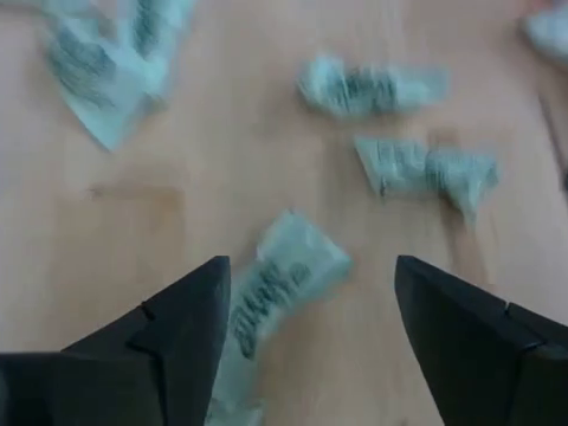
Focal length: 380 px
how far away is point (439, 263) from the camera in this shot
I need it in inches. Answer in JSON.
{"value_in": 5.0}

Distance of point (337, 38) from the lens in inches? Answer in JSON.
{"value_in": 5.8}

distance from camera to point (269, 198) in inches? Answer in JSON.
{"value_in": 5.2}

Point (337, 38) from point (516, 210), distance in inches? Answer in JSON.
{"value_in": 3.5}

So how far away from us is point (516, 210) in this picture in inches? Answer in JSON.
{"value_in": 5.1}

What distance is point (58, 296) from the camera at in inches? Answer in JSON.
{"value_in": 5.0}

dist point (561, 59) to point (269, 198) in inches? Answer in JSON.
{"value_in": 4.7}

